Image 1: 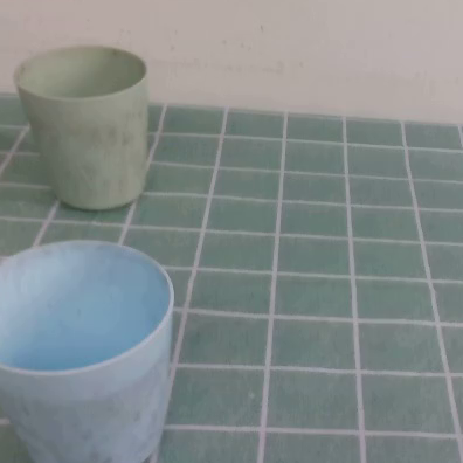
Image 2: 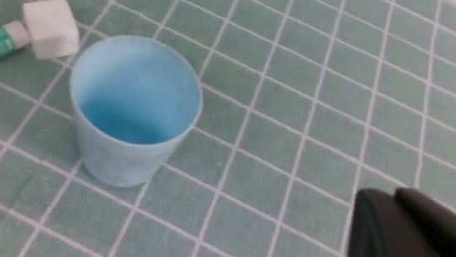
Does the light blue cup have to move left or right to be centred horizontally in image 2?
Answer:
Right.
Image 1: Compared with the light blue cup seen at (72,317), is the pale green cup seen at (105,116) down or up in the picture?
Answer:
Up.
